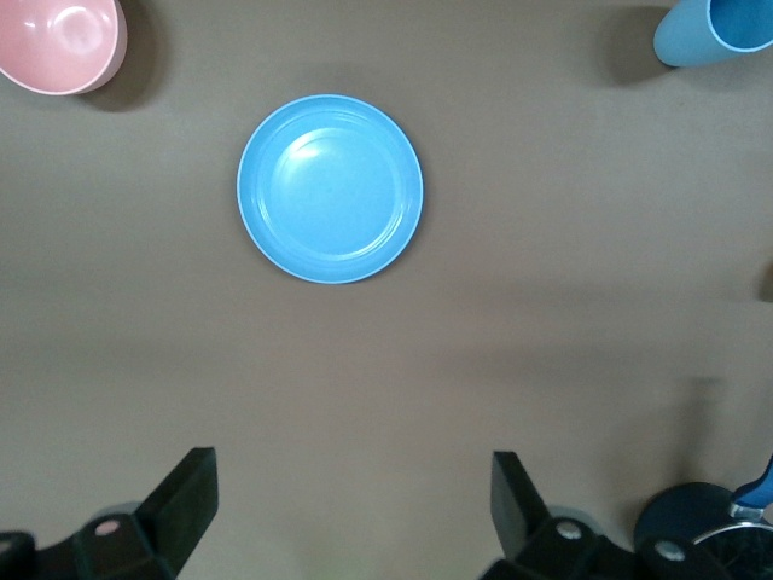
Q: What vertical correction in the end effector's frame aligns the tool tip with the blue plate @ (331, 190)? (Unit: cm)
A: Up: 13.0 centimetres
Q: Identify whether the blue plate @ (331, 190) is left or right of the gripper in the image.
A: Left
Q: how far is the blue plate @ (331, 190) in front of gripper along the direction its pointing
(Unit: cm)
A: 37.2 centimetres
